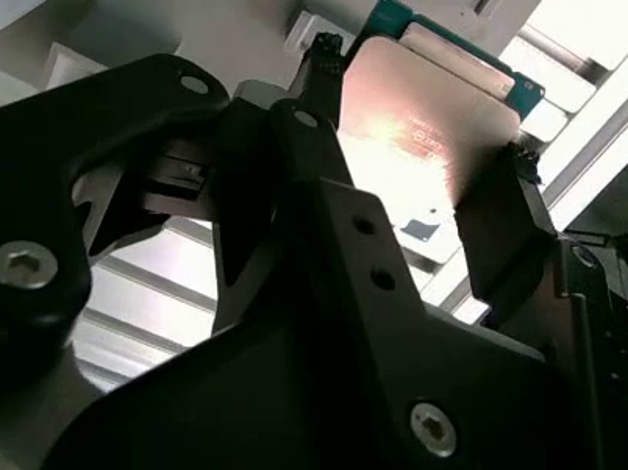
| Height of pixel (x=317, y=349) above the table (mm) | 179 |
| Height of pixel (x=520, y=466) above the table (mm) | 191 |
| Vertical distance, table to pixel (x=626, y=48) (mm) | 0 |
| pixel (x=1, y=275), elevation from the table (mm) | 182 |
